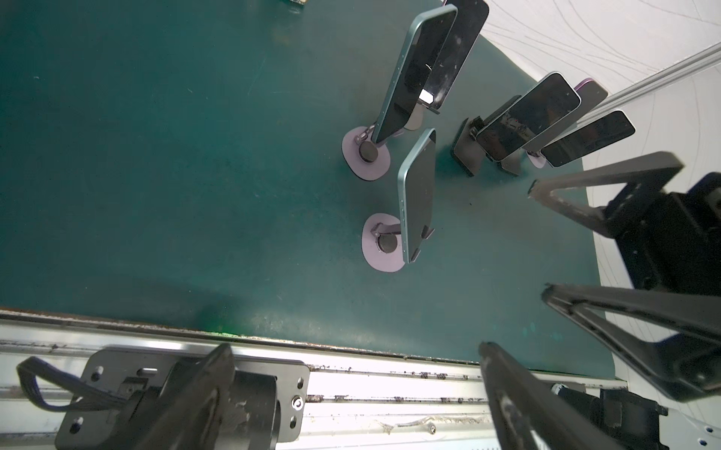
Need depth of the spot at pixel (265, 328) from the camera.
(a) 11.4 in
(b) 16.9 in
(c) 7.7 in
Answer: (a) 11.4 in
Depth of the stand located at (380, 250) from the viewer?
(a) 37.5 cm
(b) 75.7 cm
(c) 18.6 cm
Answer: (a) 37.5 cm
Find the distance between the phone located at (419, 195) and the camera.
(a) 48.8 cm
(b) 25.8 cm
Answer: (b) 25.8 cm
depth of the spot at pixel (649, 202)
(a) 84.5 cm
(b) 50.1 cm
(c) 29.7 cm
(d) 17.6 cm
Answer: (d) 17.6 cm
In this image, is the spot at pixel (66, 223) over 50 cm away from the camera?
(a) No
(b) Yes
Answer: (a) No
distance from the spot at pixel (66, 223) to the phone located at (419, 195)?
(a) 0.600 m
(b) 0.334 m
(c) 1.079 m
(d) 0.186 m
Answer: (b) 0.334 m
